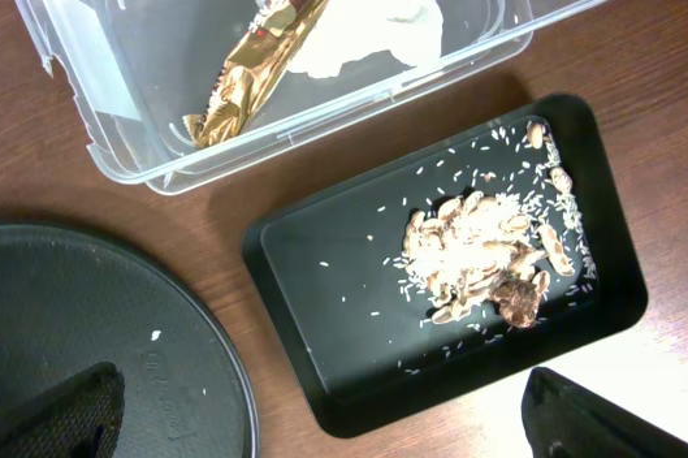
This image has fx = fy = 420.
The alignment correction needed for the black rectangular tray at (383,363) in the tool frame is 5.2 centimetres right and 17.8 centimetres down.
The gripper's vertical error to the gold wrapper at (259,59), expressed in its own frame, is 6.0 centimetres up.
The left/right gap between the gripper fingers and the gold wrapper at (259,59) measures 4.3 centimetres left.
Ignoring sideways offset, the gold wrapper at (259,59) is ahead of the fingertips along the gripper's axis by 23.5 centimetres.
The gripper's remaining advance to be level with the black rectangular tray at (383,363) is 20.7 centimetres.
